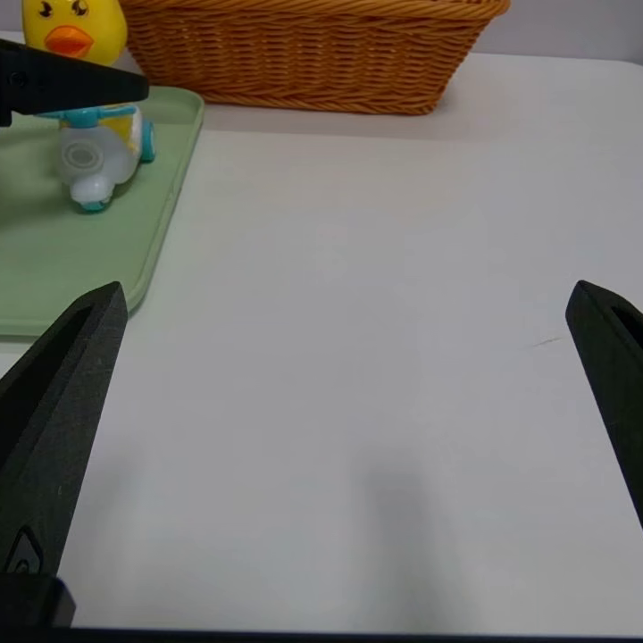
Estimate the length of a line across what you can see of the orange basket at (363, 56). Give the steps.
Actual size ≈ 23.7 cm
Opposite edges: (135, 57), (463, 57)
Size in pixels = 463 - 135 = 328 px
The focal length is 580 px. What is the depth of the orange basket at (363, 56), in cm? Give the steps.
Depth = focal length × actual size / size in pixels = 580 × 23.7 / 328 = 41.9 cm
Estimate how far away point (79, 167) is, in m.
0.316
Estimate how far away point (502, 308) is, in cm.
28.7
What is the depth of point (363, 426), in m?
0.231
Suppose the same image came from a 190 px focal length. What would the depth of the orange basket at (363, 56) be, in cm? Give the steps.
Depth = focal length × actual size / size in pixels = 190 × 23.7 / 328 = 13.7 cm
